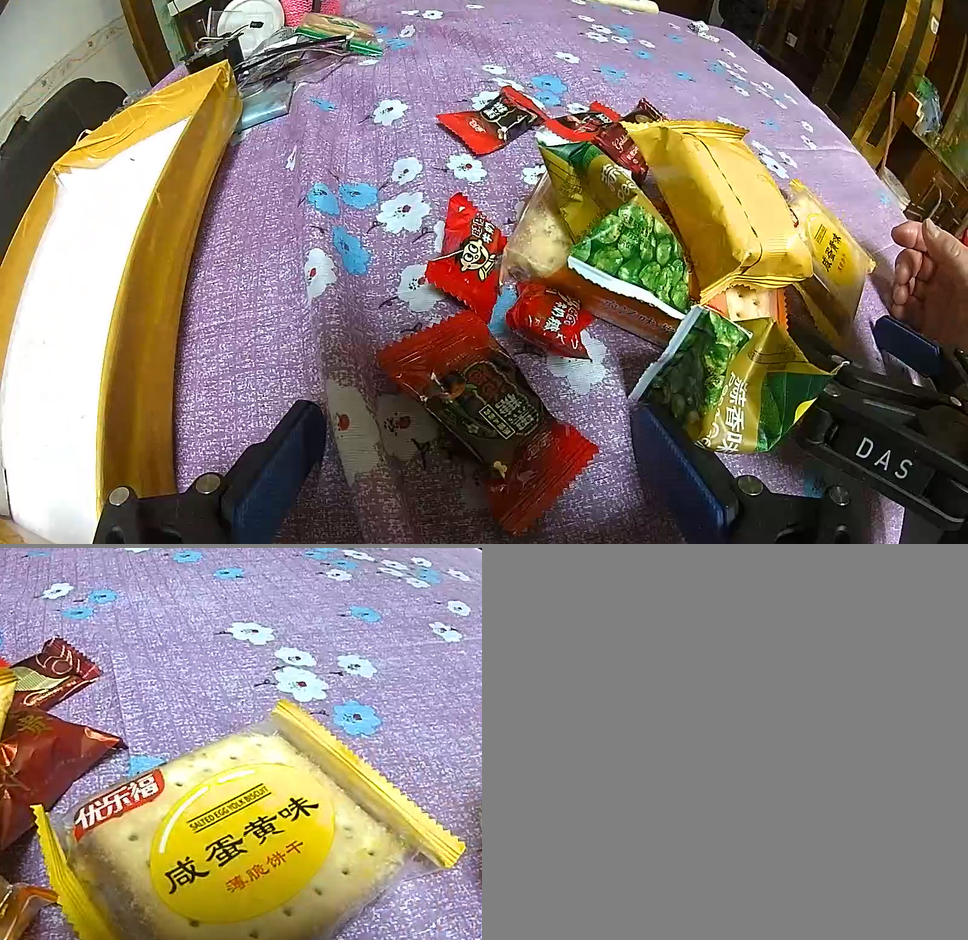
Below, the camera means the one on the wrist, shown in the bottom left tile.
How far apart are the point at 274,607 and the salted egg yolk biscuit packet located at 243,863 in real space, point to point in centimeters?
18.9 cm.
distance camera the point at 274,607
In centimeters, please.
26.2 cm.
Tell me which of the salted egg yolk biscuit packet located at 243,863 and the point at 438,754 sits nearer to the lens.
The salted egg yolk biscuit packet located at 243,863.
How far does the camera sit from the point at 361,606 in centimeters?
27.0 cm.
Check whether the point at 393,759 lies at a greater depth than the point at 100,571. (yes/no)
No.
What's the as-the-crow-flies distance from the point at 438,754 to the point at 100,571 in centimeters?
26.3 cm.
What is the distance between the camera and the point at 2,859 in centimeters?
13.0 cm.
